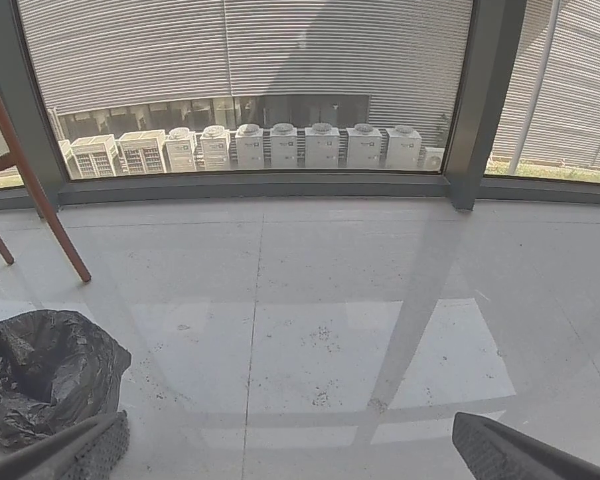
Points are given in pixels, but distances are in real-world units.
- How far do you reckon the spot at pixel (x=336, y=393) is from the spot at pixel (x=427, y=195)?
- ~0.807 m
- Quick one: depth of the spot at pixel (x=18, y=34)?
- ~0.789 m
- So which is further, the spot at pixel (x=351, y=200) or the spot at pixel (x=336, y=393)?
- The spot at pixel (x=351, y=200)
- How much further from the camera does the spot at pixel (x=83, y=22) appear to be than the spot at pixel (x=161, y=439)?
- ~0.296 m
